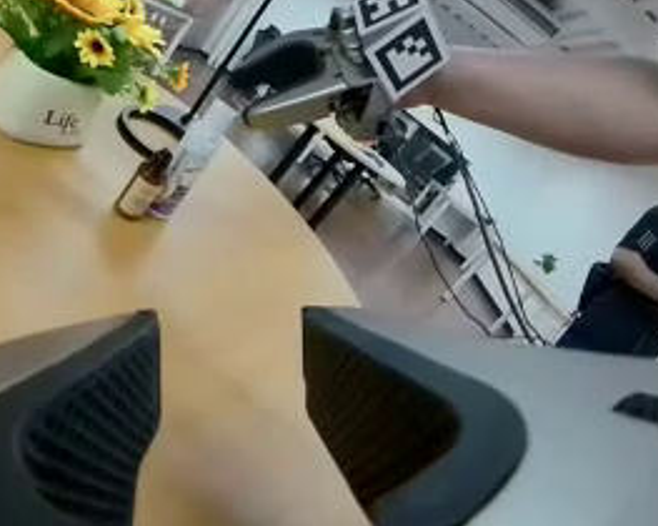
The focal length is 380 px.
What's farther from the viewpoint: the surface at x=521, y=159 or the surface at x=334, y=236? the surface at x=521, y=159
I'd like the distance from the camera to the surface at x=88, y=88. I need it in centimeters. 29.0 cm
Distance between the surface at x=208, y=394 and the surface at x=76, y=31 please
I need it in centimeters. 32.7 cm
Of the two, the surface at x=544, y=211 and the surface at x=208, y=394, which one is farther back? the surface at x=544, y=211
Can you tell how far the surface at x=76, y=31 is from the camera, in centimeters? 23.6 cm
